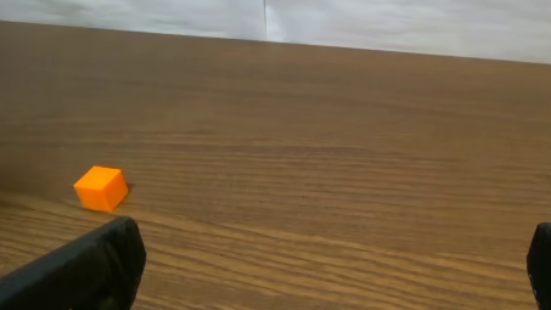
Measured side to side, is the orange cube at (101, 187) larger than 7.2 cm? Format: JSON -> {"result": false}
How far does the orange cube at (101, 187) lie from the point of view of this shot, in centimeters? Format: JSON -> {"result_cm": 32.9}
